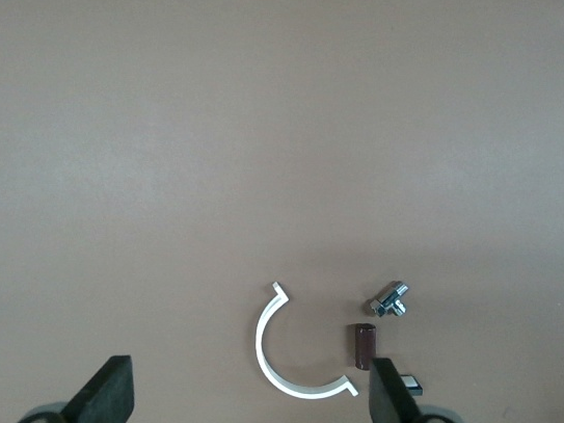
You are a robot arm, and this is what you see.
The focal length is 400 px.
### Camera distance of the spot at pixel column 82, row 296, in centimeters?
56.2 cm.

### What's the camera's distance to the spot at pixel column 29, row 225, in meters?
0.555 m.

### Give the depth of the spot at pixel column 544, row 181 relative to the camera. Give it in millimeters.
607 mm.

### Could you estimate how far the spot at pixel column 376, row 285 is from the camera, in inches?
23.3 in.

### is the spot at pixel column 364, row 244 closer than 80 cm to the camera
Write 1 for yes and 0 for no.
1

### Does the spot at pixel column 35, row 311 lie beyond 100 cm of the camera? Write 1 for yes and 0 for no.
0

